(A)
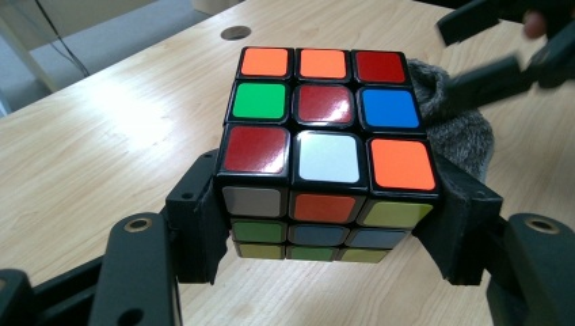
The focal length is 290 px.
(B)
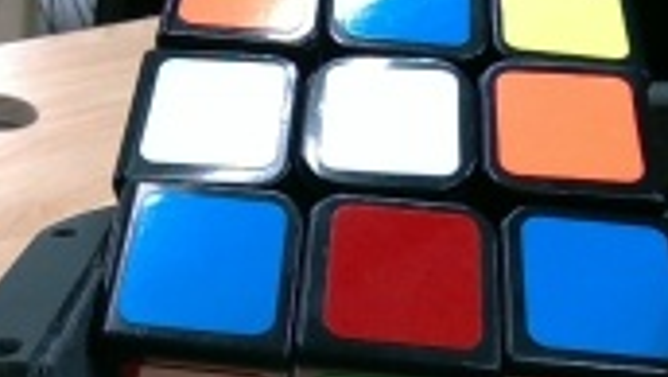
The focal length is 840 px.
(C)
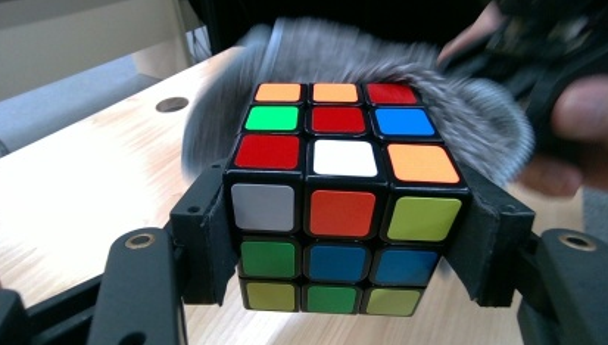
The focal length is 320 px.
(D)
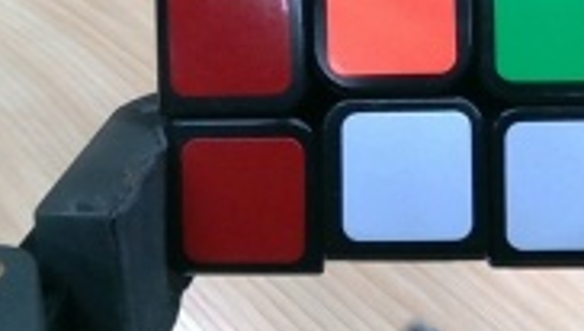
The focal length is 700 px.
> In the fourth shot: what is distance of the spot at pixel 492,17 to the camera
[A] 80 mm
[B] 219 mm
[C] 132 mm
A
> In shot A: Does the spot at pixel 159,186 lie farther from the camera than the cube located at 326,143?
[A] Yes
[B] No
A
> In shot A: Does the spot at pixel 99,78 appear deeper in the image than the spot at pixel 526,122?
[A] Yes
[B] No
A
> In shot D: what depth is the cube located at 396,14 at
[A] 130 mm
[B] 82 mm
B
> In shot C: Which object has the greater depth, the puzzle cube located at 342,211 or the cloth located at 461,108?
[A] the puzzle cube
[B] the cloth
B
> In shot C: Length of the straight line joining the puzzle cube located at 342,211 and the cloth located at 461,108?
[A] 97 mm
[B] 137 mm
A
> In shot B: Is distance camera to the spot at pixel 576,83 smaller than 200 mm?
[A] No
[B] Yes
B
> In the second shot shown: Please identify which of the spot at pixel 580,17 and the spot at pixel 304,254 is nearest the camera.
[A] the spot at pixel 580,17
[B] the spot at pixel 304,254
B
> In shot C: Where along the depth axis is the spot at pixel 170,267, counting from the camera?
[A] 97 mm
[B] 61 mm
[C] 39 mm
B
